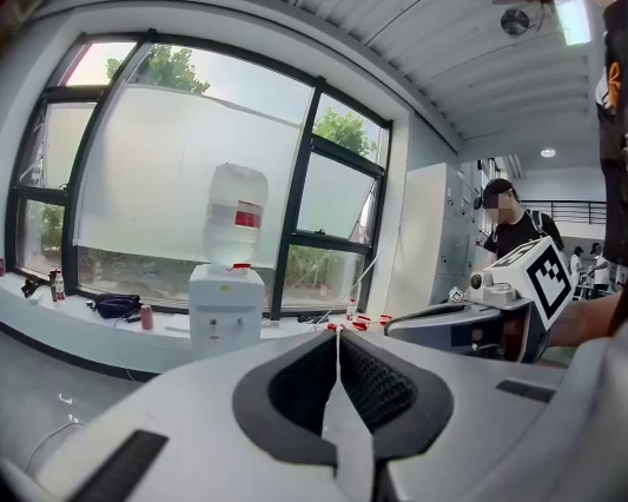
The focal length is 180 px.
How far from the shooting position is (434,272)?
116.8 cm

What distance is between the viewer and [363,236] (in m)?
1.804

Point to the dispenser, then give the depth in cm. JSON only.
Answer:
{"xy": [226, 312], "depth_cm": 71.2}

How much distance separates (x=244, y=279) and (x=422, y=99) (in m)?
2.451

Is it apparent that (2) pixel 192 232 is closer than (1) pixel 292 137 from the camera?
Yes

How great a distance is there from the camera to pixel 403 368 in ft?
0.205

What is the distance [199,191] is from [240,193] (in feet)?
2.323

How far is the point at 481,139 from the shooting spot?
161.5cm

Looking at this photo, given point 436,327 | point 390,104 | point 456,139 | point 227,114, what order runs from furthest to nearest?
point 456,139 > point 390,104 > point 227,114 > point 436,327

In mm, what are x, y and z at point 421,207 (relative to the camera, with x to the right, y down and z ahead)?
(905, -364, 1320)

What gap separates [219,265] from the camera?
0.746m

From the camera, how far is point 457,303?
170mm

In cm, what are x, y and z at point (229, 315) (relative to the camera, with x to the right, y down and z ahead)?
(-36.5, 27.4, 72.1)

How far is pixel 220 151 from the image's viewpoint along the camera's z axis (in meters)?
1.174

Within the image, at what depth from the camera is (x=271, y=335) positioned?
1.176 m

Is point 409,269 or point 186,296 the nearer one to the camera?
point 186,296

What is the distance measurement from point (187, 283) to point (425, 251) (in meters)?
1.841

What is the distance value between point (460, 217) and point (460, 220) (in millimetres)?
32
